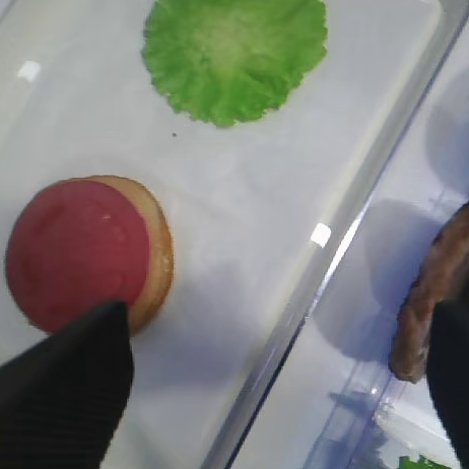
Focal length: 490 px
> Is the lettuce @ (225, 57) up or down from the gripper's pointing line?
Up.
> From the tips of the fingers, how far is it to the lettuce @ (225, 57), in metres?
0.24 metres.
